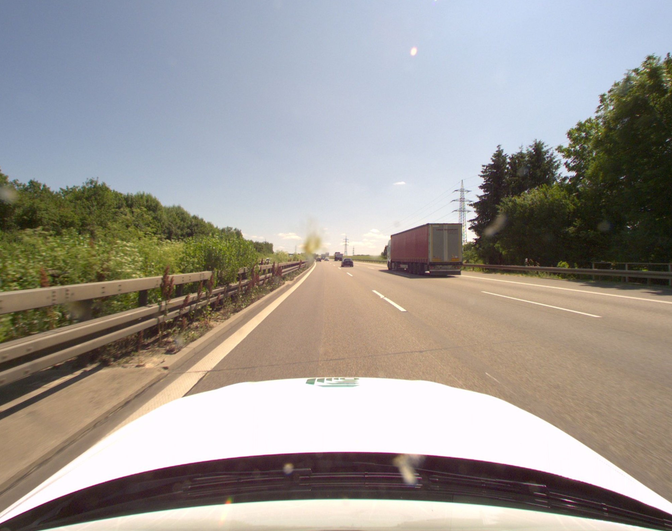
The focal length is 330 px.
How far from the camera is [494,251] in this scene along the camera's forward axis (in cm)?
3617

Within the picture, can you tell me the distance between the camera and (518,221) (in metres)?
29.0

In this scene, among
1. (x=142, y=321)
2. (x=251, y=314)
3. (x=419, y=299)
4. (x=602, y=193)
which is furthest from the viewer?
(x=602, y=193)

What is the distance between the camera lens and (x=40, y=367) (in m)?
3.05

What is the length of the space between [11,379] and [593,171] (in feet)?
96.2

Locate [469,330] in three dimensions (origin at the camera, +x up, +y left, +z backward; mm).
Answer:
(-1329, -2760, -6928)

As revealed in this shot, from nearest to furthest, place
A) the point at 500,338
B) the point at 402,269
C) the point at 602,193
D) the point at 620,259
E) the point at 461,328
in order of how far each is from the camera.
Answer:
the point at 500,338 < the point at 461,328 < the point at 620,259 < the point at 602,193 < the point at 402,269

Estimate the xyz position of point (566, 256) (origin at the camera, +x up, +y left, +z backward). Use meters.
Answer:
(0.73, -17.56, -25.54)

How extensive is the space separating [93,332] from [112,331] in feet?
1.70

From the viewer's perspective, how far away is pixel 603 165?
22270 millimetres

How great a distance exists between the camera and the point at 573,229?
79.0ft

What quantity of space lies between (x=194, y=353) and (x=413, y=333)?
13.4 feet

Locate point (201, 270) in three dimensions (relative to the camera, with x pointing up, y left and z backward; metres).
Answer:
(-0.11, 3.34, -7.98)

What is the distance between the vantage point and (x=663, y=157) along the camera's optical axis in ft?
71.7

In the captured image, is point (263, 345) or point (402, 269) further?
point (402, 269)

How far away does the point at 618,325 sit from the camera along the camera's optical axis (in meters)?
7.30

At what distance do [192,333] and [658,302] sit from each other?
13740 millimetres

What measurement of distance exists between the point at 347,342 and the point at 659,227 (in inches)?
890

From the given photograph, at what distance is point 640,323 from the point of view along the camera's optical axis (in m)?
7.57

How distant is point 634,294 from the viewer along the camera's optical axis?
13.1 m

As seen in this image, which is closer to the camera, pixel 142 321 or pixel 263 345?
pixel 142 321

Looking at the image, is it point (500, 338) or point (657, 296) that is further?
point (657, 296)

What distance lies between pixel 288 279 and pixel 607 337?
18.1 metres
